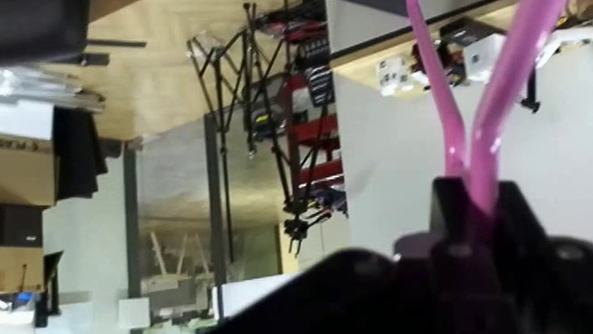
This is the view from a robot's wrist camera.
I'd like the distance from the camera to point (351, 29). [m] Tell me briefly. I'd estimate 2.57 metres.
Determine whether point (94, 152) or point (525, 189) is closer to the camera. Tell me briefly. I'd say point (525, 189).
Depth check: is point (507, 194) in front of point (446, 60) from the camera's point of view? Yes.
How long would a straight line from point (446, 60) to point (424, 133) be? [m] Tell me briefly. Around 0.43 metres, point to point.
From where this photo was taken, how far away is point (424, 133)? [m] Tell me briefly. 2.46 metres or so.
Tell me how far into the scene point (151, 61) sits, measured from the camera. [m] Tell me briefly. It's roughly 3.80 metres from the lens.
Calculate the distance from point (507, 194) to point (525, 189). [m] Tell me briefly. Best guess: 2.21 metres.
